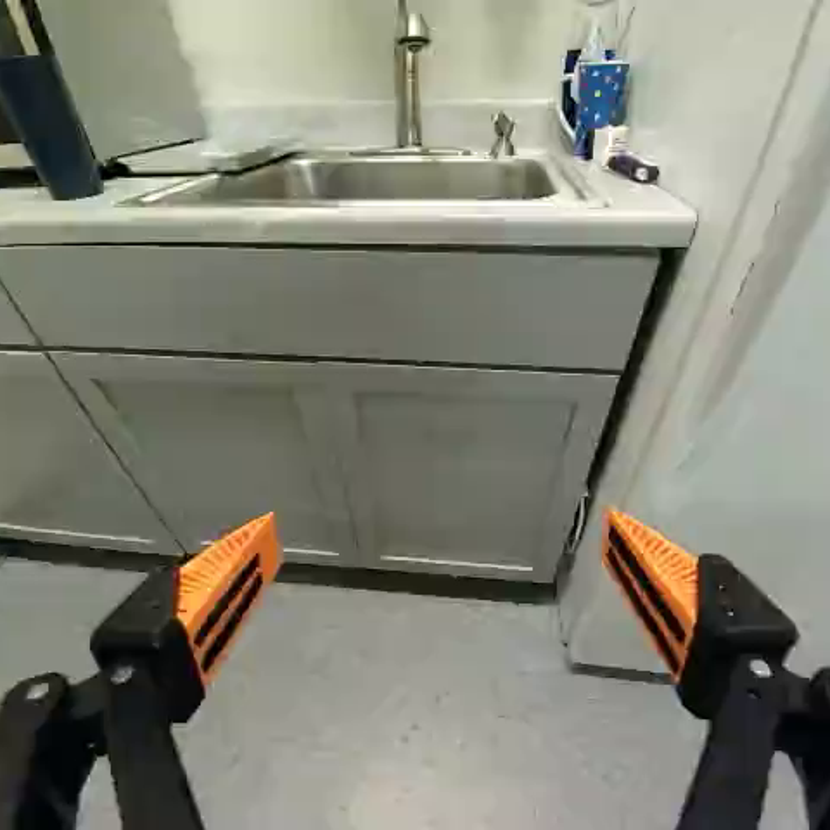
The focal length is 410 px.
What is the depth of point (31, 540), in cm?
100.5
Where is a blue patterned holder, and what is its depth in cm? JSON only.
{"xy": [599, 102], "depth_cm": 71.8}
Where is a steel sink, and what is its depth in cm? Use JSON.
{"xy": [389, 178], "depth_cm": 84.0}
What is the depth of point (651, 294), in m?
0.543
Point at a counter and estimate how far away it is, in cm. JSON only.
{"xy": [284, 222], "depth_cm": 49.0}
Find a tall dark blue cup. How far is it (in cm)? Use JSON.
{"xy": [40, 128], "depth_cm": 51.2}
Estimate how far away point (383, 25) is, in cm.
80.5
